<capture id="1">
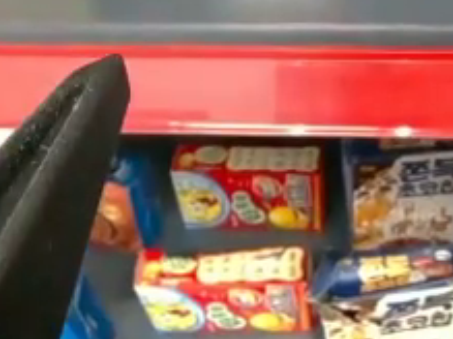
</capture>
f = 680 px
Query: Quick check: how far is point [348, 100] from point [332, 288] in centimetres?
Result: 23.0 centimetres
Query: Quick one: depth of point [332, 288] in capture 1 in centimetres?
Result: 49.1 centimetres
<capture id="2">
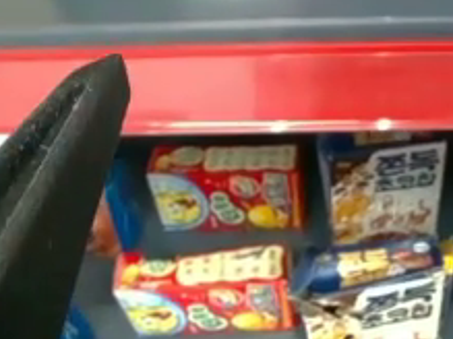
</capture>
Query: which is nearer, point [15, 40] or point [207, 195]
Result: point [15, 40]
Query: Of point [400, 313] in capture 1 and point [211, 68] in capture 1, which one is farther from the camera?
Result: point [400, 313] in capture 1
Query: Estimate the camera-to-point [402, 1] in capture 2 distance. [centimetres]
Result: 29.2 centimetres
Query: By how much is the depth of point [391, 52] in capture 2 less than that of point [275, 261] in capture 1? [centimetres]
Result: 31.2 centimetres
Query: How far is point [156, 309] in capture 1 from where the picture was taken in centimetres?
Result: 63.3 centimetres
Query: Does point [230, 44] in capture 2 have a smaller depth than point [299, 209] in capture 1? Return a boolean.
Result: true
